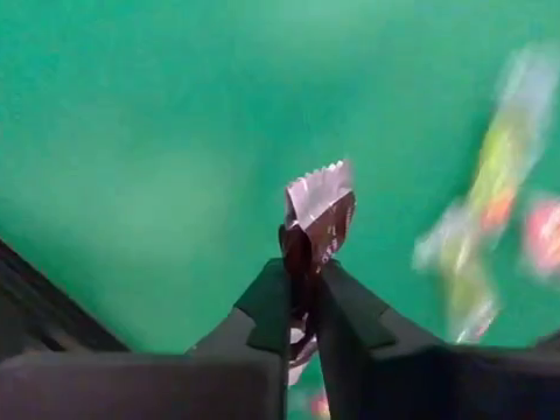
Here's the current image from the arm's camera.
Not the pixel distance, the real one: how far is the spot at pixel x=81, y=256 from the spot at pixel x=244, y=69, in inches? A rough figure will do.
5
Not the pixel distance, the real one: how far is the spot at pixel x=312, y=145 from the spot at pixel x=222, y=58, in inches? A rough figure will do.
2
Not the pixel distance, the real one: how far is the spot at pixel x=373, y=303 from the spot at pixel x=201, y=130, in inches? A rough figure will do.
5
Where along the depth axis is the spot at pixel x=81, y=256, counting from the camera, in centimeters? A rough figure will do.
19
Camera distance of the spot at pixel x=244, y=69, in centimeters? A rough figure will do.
16
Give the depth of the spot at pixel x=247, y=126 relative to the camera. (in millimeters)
170
